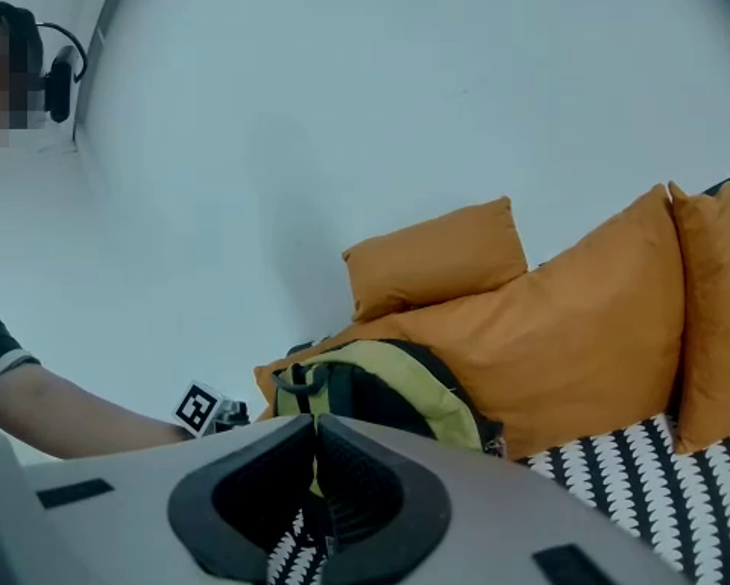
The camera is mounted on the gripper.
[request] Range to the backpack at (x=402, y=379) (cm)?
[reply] 28.0 cm
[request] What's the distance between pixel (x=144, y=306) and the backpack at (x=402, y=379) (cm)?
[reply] 146.0 cm
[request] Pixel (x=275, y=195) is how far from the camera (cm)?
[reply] 59.3 cm
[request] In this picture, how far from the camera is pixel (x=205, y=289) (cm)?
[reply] 83.8 cm
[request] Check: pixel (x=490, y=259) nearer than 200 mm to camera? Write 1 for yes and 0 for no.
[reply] 0
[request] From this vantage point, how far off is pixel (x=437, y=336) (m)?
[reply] 0.377 m
